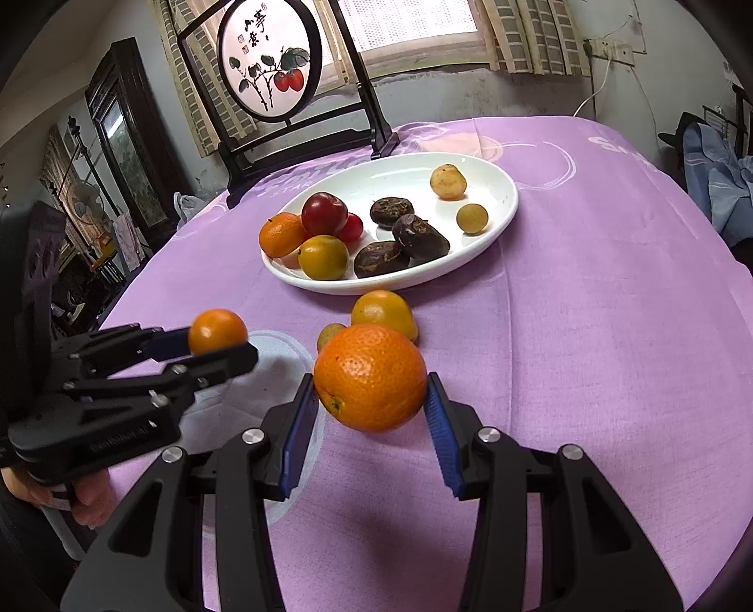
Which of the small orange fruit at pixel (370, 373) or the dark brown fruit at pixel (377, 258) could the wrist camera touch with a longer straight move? The dark brown fruit
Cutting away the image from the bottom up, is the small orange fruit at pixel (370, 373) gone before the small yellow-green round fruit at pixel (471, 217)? Yes
